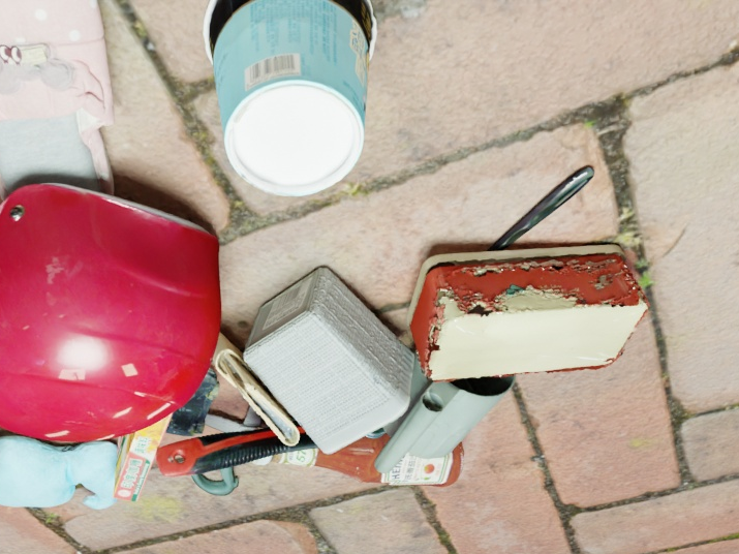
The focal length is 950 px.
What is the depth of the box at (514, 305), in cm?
74.5
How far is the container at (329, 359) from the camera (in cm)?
77.5
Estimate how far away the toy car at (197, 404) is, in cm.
87.7
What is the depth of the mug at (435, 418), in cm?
81.8
